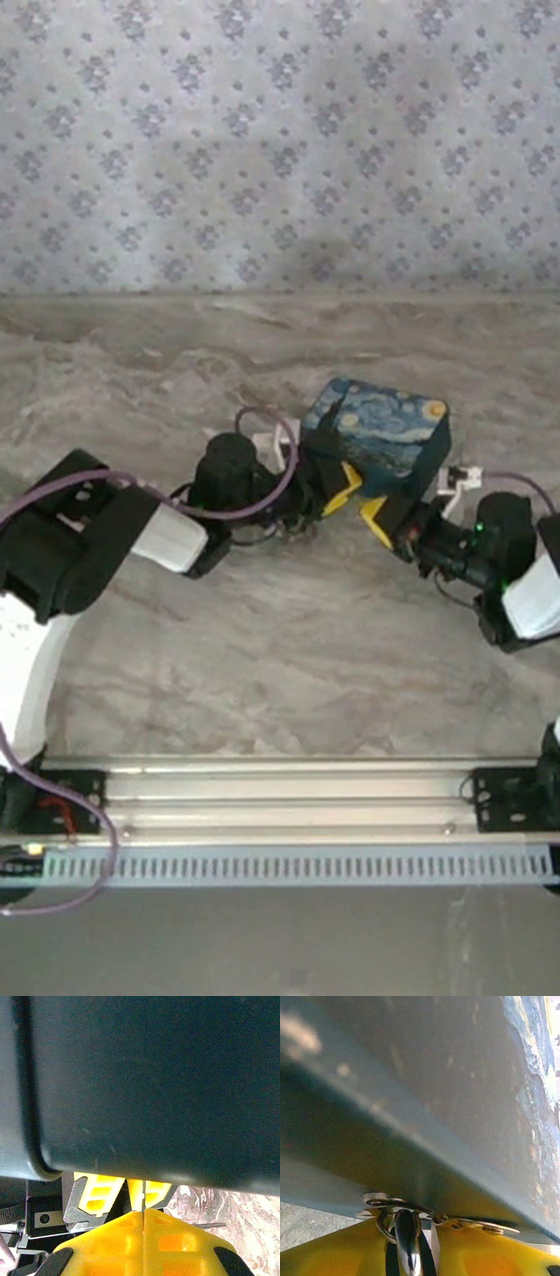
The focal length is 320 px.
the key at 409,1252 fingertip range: 3 cm.
